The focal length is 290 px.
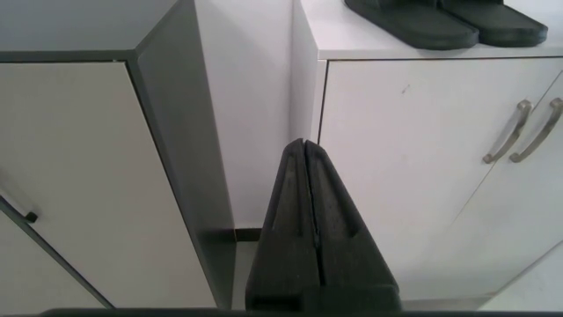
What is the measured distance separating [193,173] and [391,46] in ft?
0.995

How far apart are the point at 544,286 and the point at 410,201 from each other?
367 millimetres

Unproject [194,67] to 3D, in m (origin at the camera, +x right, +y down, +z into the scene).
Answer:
(-0.122, -0.140, 0.421)

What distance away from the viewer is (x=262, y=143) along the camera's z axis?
24.89 inches

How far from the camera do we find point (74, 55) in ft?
0.779

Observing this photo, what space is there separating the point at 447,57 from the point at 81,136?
1.177 feet

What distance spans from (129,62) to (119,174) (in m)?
0.145

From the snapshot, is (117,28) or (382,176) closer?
(117,28)

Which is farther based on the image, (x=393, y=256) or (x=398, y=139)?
(x=393, y=256)

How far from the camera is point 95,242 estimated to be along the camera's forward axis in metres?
0.432

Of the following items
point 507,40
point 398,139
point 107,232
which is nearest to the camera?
point 507,40

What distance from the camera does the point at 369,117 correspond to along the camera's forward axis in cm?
28.8

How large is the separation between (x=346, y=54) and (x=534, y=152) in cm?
27.8

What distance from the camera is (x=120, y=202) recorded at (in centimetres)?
36.7

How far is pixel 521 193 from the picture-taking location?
0.389m

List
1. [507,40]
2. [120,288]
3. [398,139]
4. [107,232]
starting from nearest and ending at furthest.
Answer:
[507,40] → [398,139] → [107,232] → [120,288]

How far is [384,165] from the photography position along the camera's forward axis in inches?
13.26

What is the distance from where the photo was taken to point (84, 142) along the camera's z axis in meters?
0.300

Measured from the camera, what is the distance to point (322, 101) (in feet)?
0.892

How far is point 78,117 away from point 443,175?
0.411 metres

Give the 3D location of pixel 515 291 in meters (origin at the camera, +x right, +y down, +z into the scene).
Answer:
(0.473, 0.256, 0.562)

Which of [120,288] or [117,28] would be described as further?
[120,288]

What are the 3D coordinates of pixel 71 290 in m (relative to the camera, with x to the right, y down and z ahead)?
(-0.395, 0.243, 0.546)
